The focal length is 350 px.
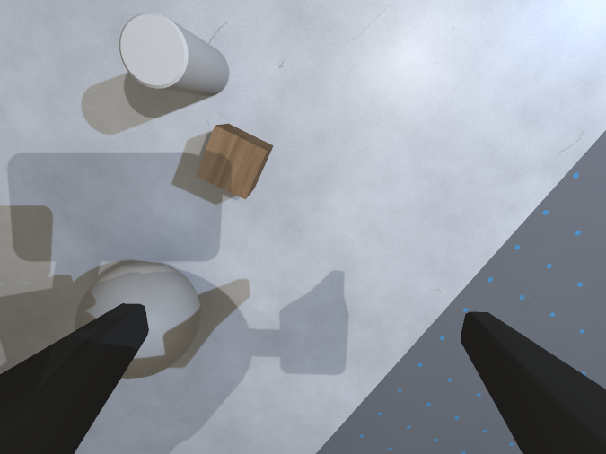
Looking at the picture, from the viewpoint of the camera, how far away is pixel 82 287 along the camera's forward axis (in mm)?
241

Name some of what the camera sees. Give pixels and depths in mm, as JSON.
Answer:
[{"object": "ball", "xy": [162, 309], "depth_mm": 184}, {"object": "cylinder", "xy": [171, 56], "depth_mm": 132}, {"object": "block", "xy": [233, 160], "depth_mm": 181}]

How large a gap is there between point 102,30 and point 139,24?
0.085m

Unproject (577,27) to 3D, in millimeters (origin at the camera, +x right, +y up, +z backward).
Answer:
(145, 105, -181)

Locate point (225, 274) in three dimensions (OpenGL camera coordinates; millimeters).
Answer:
(-52, -32, -234)

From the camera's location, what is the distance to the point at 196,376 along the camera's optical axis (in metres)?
0.262

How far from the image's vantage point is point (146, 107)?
7.97 inches

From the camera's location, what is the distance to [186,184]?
216mm

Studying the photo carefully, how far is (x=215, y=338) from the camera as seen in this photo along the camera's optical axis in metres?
0.250

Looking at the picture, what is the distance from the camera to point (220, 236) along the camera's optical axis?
0.740 feet

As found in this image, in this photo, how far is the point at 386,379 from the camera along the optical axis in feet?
0.844

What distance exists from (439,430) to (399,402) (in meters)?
0.044

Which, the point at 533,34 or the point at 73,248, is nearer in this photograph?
the point at 533,34

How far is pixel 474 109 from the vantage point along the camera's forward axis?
19.5cm

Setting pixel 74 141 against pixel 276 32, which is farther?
pixel 74 141

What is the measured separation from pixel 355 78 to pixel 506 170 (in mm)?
106

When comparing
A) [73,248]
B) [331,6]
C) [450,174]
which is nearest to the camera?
[331,6]

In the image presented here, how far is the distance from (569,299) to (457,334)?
0.077 meters
